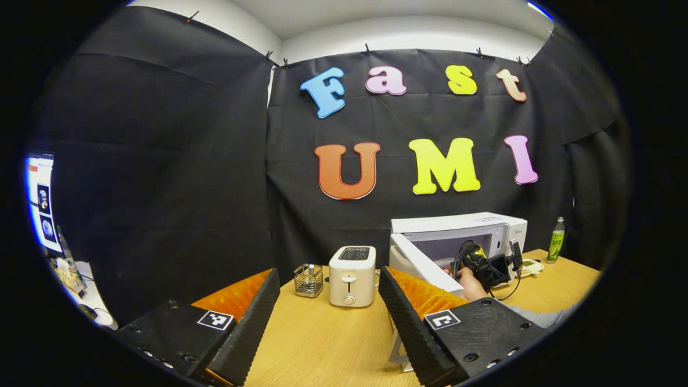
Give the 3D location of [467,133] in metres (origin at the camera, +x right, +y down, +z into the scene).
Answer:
(0.610, -0.321, 0.816)

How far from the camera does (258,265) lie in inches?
32.47

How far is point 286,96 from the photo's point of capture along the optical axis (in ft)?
3.250

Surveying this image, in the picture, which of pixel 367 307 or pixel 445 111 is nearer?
pixel 367 307

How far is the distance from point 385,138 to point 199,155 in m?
0.816

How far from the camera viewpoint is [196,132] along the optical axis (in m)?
0.604

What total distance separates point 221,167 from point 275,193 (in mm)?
316

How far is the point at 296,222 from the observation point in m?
0.941

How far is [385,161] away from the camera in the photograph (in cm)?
89.2

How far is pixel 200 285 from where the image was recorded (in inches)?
21.96

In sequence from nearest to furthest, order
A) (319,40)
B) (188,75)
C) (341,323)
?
1. (341,323)
2. (188,75)
3. (319,40)

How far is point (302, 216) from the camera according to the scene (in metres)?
0.924

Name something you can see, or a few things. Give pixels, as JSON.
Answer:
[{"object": "counter", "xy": [324, 345]}]

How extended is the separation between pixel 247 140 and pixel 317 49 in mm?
1530

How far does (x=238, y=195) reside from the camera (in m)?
0.785

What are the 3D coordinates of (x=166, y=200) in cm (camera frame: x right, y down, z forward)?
(-61.4, 3.7, 50.0)

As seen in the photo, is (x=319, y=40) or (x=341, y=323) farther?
(x=319, y=40)

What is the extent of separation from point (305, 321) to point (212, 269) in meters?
0.490
